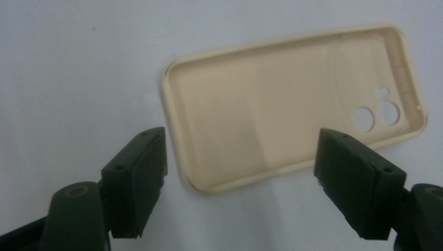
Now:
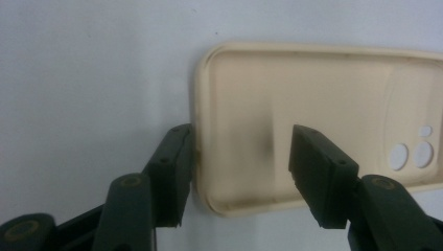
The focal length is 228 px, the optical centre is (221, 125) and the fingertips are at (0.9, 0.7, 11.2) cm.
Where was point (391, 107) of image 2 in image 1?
[339, 78]
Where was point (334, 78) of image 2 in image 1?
[278, 66]
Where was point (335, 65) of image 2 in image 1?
[275, 56]
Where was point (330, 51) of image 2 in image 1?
[267, 46]
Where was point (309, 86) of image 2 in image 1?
[259, 77]
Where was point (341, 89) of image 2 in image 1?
[287, 74]
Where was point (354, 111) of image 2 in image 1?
[306, 89]
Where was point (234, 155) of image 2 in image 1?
[210, 146]
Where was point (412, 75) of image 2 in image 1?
[348, 49]
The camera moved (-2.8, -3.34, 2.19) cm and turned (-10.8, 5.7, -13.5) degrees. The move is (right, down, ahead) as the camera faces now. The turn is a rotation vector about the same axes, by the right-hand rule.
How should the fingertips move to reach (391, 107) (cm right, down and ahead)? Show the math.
In image 1: (339, 78)
Lens distortion: small
With the camera's turn undone = (339, 78) rotated by (10.8, -5.7, 13.5) degrees = (329, 62)
Parallax in x = 329 − 391 = -62 px
Pixels from centre = 329 − 221 = 108 px
Depth = (focal length × move right − pixels from centre × move ahead) / parallax = (228 × (-2.8) − 108 × 2.19) / (-62) = (-638.4 − 236.52) / (-62) = -874.92 / (-62) = 14.1 cm
Right of the camera = (x − centre x) × depth / focal length = (391 − 221) × 14.1 / 228 = 10.5 cm
Down from the camera = (y − centre y) × depth / focal length = (107 − 125) × 14.1 / 228 = -1.1 cm
From the fingertips = (right, down, depth) − fingertips = (10.5, -1.1, 14.1) − (0.9, 0.7, 11.2) = (9.6, -1.8, 2.9) cm
Between the fingers? no
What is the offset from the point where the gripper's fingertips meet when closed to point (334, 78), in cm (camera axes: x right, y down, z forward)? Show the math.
In image 1: (278, 66)
Lens distortion: small
With the camera's turn undone = (278, 66) rotated by (10.8, -5.7, 13.5) degrees = (275, 33)
Parallax in x = 275 − 334 = -59 px
Pixels from centre = 275 − 221 = 54 px
Depth = (focal length × move right − pixels from centre × move ahead) / parallax = (228 × (-2.8) − 54 × 2.19) / (-59) = (-638.4 − 118.26) / (-59) = -756.66 / (-59) = 12.8 cm
Right of the camera = (x − centre x) × depth / focal length = (334 − 221) × 12.8 / 228 = 6.3 cm
Down from the camera = (y − centre y) × depth / focal length = (78 − 125) × 12.8 / 228 = -2.6 cm
From the fingertips = (right, down, depth) − fingertips = (6.3, -2.6, 12.8) − (0.9, 0.7, 11.2) = (5.4, -3.3, 1.6) cm
Between the fingers? no
